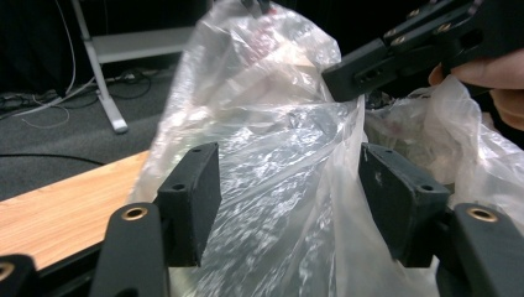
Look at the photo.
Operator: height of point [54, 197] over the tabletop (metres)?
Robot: Roughly 0.000 metres.
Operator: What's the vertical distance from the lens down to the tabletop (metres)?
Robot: Roughly 0.311 metres.
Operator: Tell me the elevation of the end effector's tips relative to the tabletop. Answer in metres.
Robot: Roughly 0.234 metres.
